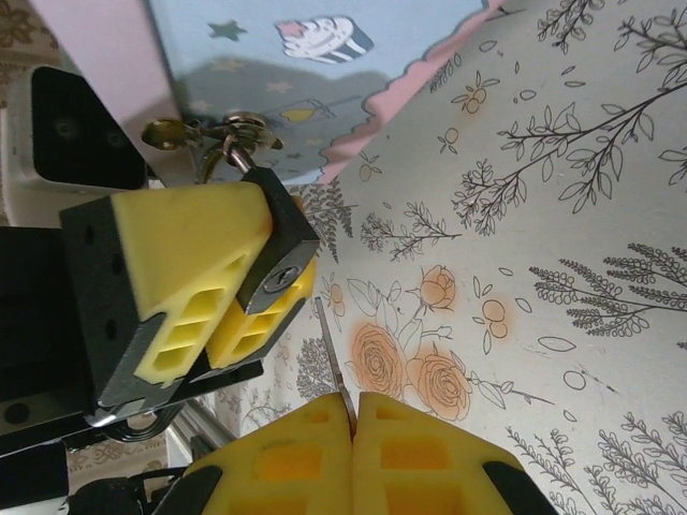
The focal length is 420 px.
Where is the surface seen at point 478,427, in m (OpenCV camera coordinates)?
(0.049, 0.063, 0.154)

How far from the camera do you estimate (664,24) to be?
0.321 feet

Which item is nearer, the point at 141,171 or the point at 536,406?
the point at 536,406

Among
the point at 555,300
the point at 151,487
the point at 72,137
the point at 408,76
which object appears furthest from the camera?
the point at 151,487

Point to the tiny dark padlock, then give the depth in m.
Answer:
[281,268], 0.113 m

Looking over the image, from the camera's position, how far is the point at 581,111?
0.114 meters

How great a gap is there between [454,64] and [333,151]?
5.3 centimetres

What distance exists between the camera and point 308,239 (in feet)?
0.353

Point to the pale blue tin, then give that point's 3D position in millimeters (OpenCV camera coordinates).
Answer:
(322, 75), at (-5, -41, 95)

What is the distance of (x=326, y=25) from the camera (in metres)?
0.078

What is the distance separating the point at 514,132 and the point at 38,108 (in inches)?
6.43

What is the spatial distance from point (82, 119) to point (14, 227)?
5.1 centimetres

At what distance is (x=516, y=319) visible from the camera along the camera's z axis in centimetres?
13.7

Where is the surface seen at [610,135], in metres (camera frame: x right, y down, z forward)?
(0.069, -0.032, 0.109)

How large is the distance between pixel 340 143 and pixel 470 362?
91mm

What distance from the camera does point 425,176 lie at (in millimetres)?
164

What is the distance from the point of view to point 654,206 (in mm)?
103

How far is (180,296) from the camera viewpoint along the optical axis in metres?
0.102

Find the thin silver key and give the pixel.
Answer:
(332, 354)

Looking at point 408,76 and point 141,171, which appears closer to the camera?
point 408,76
